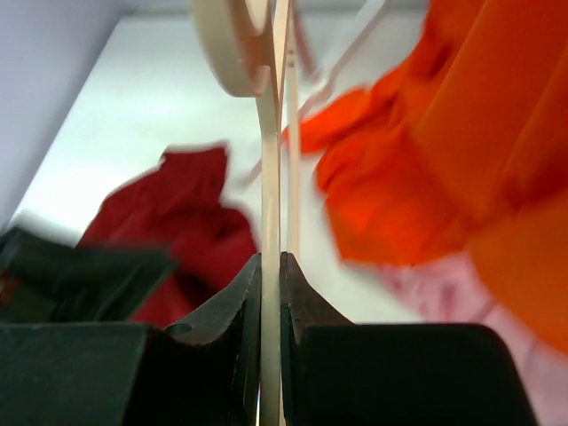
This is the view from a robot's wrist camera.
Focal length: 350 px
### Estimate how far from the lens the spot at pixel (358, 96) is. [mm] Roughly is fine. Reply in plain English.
I'd say 463mm.

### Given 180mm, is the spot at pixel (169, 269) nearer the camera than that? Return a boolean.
False

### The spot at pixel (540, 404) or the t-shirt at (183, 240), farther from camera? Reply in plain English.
The t-shirt at (183, 240) lies farther out.

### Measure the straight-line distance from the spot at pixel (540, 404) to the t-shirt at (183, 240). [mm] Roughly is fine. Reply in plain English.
Roughly 408mm.

